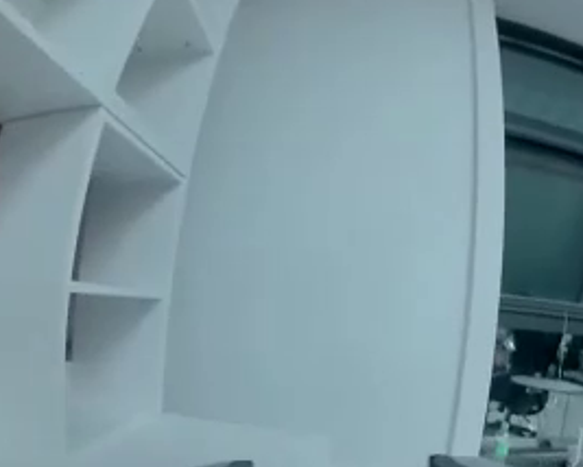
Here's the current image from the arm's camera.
**Distance from camera: which is greater, the spot at pixel (354, 267) or the spot at pixel (182, 145)?**
The spot at pixel (354, 267)

**Quick check: how far is the spot at pixel (577, 149) from the spot at pixel (228, 182) in cm?**
Roughly 147.3 cm

**How long would a straight line from the spot at pixel (182, 145) to the spot at pixel (57, 241) be in cm?**
Roughly 36.7 cm

